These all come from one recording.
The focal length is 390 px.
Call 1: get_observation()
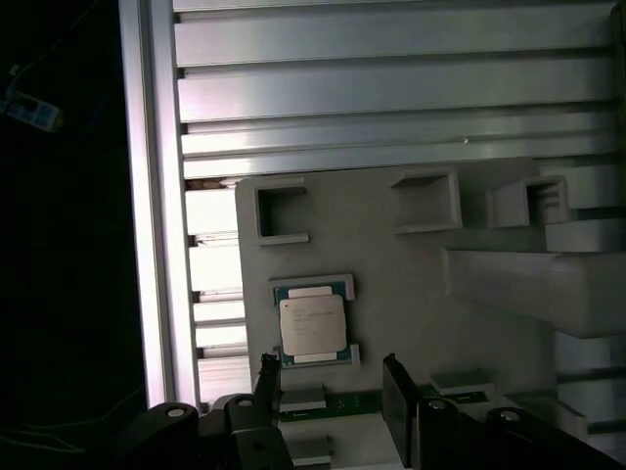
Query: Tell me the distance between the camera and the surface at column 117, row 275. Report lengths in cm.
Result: 107.3
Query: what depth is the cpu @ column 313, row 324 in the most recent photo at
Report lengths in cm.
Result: 25.4
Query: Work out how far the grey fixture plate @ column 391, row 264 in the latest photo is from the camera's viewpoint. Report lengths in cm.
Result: 27.1
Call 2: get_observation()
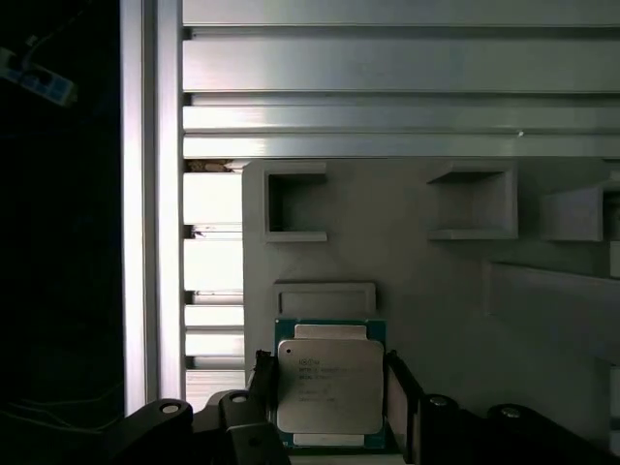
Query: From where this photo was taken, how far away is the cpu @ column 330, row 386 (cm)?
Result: 15.3
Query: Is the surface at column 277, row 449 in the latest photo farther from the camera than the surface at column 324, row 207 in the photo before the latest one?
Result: No.
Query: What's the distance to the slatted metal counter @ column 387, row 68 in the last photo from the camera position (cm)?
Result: 22.9
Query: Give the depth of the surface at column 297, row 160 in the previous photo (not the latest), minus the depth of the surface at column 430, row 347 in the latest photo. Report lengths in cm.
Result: 5.0
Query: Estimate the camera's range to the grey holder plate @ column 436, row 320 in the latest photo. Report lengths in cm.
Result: 22.5
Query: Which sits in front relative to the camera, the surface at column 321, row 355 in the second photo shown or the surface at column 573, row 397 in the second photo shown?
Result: surface at column 321, row 355 in the second photo shown
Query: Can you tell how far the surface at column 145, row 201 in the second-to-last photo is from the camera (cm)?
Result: 27.1
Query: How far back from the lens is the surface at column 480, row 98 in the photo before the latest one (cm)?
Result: 27.9
